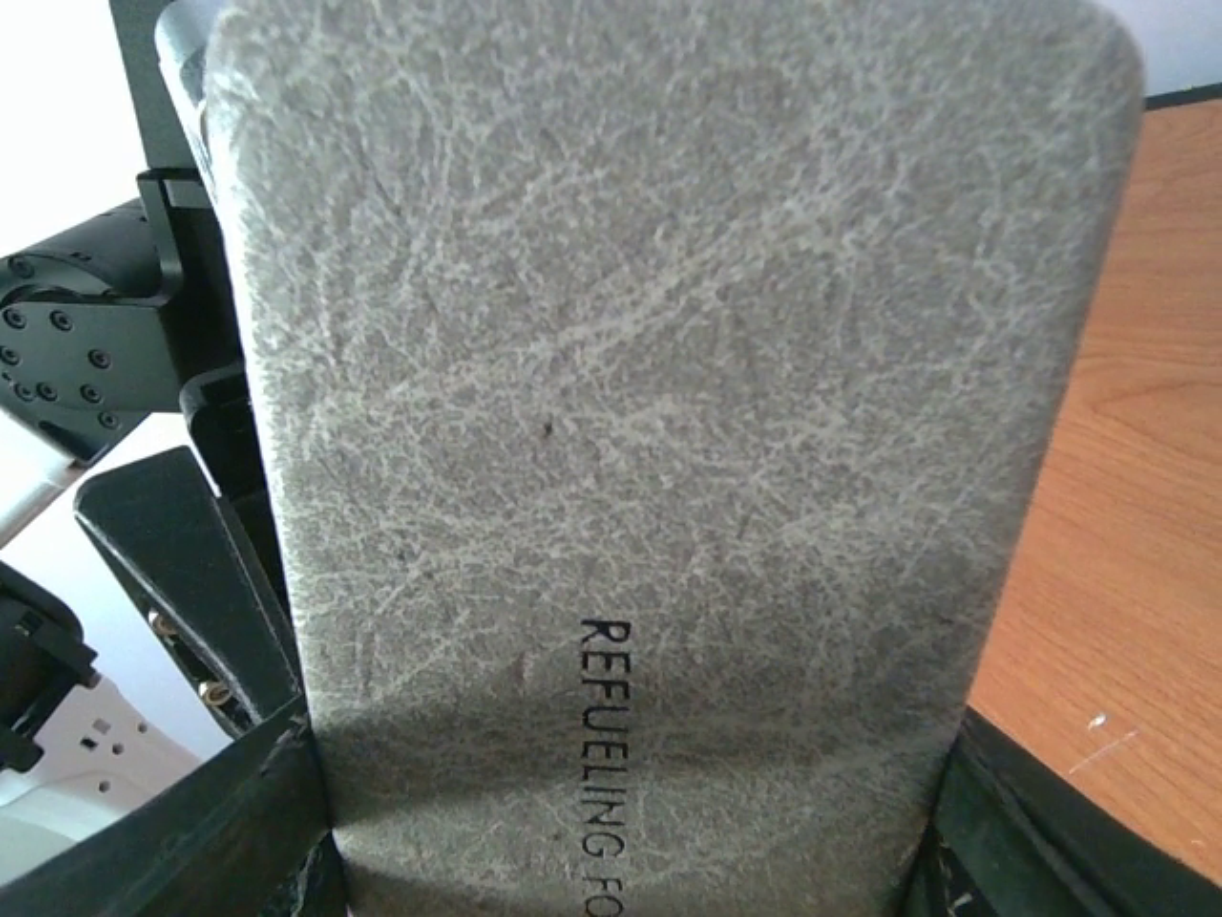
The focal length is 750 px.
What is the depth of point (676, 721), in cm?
7.1
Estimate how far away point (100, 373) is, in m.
0.217
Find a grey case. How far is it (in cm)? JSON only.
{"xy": [663, 316], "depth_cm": 5.4}
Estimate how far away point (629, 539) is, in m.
0.062
